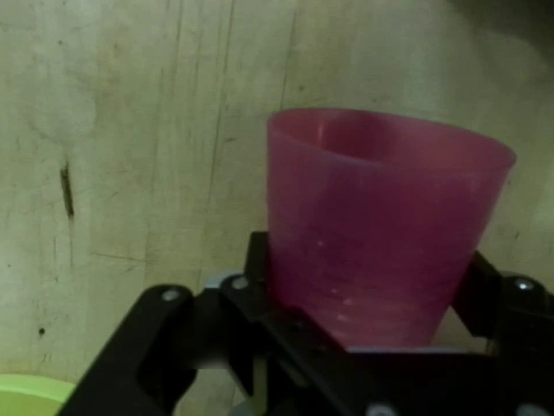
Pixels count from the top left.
Q: distance between the point at (202,230) and the purple cup at pixel (381,230)? Answer in a sentence.
=> The distance from the point at (202,230) to the purple cup at pixel (381,230) is 8.6 cm.
How far is it from the point at (358,327) over to the point at (163,97)? Answer in a sentence.
=> The 3D distance between the point at (358,327) and the point at (163,97) comes to 11.0 cm.
Camera-to-point at (234,149) range? Answer in a sentence.
=> Along the camera's viewing axis, the point at (234,149) is 17.0 cm out.
